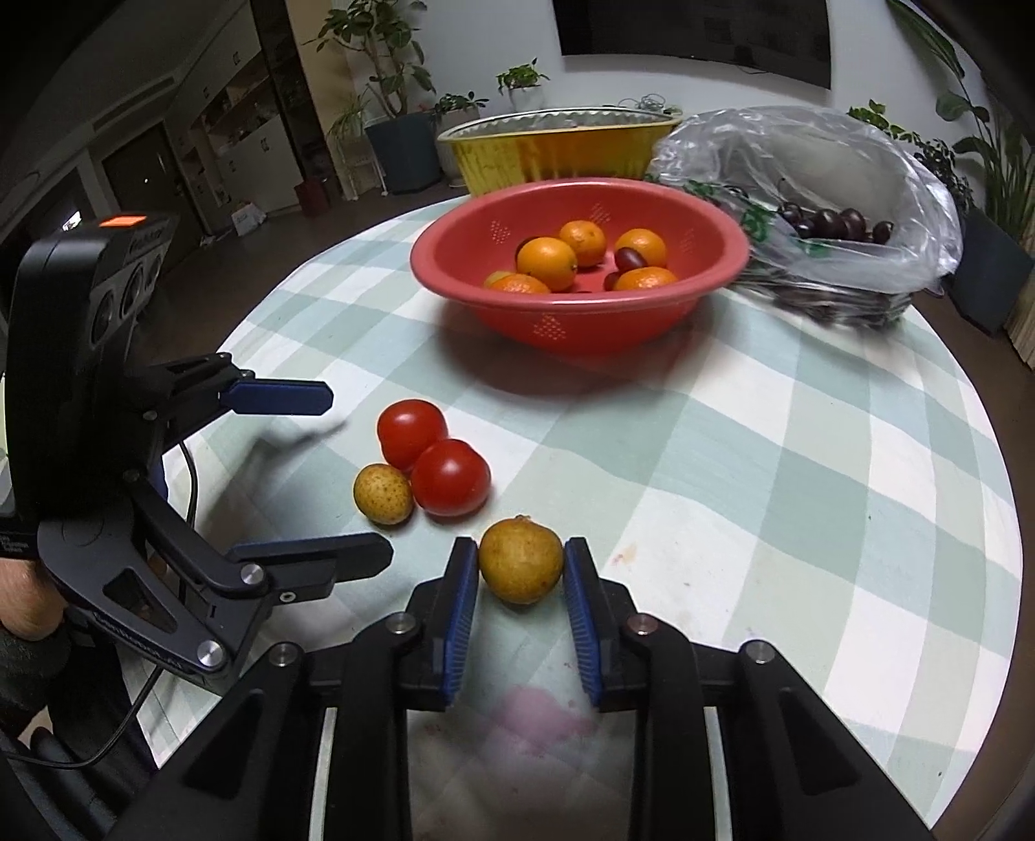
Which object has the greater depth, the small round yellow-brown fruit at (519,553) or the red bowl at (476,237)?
red bowl

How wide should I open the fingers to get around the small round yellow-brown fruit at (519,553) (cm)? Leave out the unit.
2.6

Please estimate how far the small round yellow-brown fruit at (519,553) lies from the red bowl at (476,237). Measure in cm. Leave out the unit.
22.5

